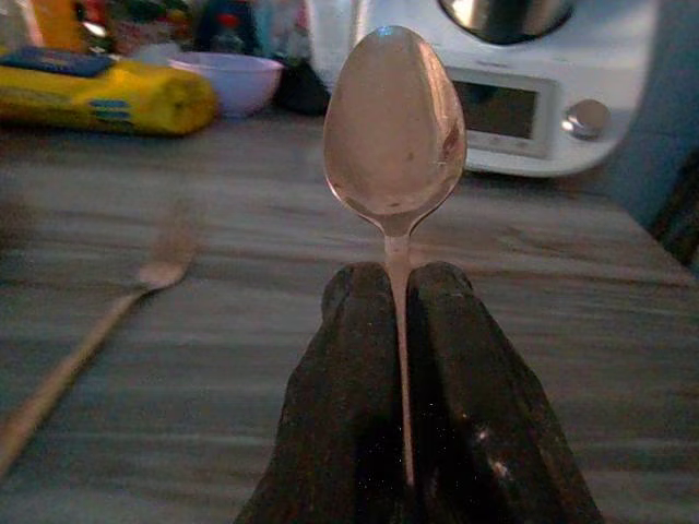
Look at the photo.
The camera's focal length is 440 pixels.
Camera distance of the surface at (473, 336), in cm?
Approximately 6.8cm
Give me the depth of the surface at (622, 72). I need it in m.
Approximately 0.420m
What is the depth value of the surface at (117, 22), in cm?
Approximately 56.8cm
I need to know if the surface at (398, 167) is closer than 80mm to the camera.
No
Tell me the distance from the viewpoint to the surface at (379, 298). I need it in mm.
Approximately 80mm
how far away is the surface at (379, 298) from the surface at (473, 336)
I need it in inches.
Approximately 0.7in
